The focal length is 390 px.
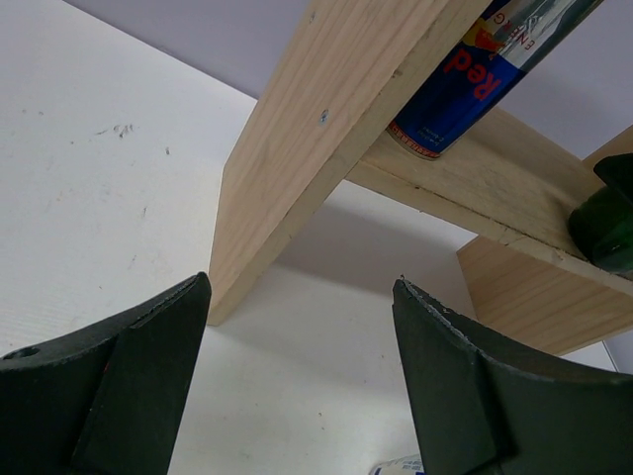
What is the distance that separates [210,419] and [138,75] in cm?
39.7

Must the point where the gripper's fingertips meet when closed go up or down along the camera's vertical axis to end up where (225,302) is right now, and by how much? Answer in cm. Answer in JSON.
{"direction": "down", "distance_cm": 3.2}

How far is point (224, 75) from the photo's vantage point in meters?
0.544

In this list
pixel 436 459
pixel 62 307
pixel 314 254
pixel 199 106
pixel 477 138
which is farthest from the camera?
pixel 199 106

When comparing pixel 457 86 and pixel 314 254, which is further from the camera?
pixel 314 254

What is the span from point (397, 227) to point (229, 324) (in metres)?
0.309

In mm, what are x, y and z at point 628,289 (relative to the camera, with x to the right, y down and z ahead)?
(264, 42, 323)

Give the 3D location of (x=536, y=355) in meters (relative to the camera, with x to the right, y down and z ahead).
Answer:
(0.046, 0.024, 0.079)

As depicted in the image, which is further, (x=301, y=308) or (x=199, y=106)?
(x=199, y=106)

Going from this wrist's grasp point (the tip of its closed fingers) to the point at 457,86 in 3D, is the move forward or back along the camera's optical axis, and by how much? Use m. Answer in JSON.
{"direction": "forward", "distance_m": 0.053}

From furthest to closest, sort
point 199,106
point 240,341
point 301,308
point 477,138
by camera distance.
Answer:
point 199,106 → point 301,308 → point 240,341 → point 477,138

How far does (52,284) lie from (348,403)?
26.9cm

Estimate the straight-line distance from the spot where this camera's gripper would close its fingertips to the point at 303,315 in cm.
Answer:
25.0

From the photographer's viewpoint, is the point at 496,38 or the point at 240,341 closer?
the point at 496,38

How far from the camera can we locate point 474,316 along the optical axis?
54.9 centimetres

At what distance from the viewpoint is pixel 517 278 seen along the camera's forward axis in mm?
518

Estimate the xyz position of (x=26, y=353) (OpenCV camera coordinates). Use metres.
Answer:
(-0.056, 0.022, 0.074)

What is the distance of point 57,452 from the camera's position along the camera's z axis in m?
0.067

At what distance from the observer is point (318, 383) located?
0.359 metres

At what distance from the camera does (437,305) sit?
116 millimetres

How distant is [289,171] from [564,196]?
0.868ft

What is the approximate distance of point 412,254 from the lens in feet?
1.800

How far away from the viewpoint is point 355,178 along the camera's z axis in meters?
0.206

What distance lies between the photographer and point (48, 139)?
13.92 inches

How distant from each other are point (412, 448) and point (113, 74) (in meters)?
0.515

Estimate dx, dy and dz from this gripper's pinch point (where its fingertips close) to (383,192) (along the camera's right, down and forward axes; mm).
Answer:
(44, -44, 65)

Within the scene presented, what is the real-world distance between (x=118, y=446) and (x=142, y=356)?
19 millimetres
